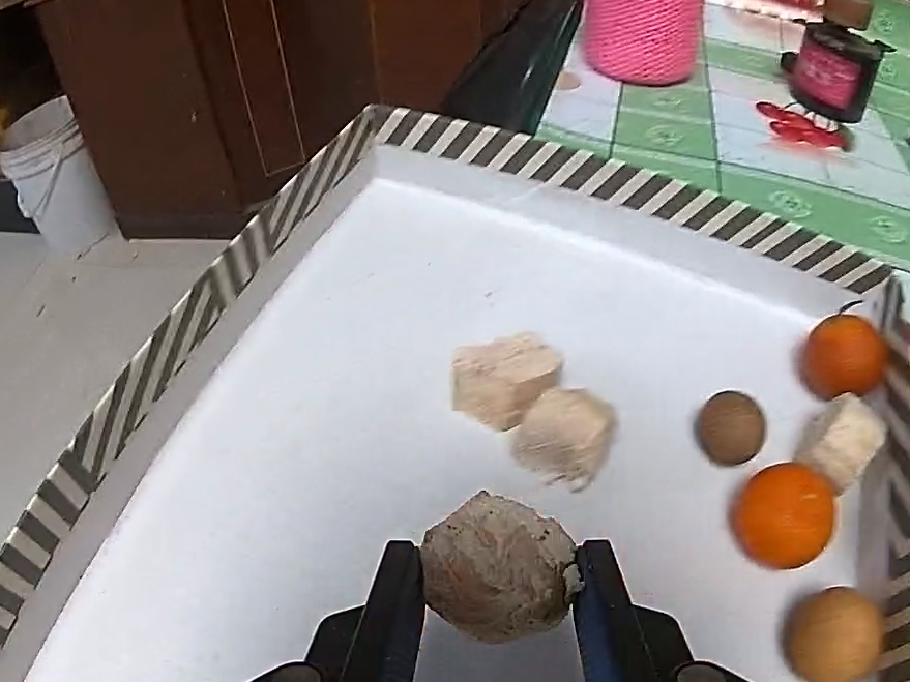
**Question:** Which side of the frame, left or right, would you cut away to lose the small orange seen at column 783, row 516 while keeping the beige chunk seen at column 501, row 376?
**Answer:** right

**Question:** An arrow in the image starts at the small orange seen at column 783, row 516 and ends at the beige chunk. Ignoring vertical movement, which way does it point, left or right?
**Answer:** left

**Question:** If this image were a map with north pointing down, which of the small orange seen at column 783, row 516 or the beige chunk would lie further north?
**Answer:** the small orange

